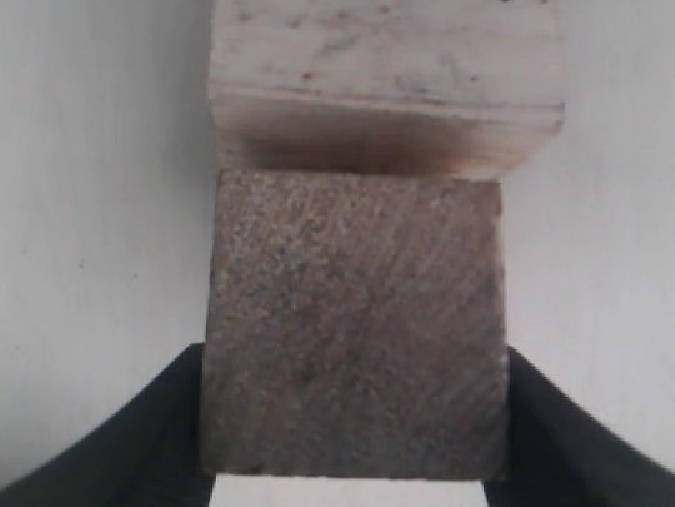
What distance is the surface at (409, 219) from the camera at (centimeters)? Measured from the camera, the surface at (409, 219) is 9.9 centimetres away.
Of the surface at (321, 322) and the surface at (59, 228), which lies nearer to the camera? Of the surface at (321, 322) and the surface at (59, 228), the shallower in depth is the surface at (321, 322).
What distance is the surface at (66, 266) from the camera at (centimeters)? In this image, the depth of the surface at (66, 266) is roughly 14.4 centimetres.
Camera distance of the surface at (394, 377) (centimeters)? The range from the camera to the surface at (394, 377) is 9.5 centimetres.
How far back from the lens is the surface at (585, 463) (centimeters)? The camera sees the surface at (585, 463) at a depth of 7.8 centimetres.
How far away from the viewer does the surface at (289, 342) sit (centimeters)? From the lens, the surface at (289, 342) is about 9.5 centimetres away.
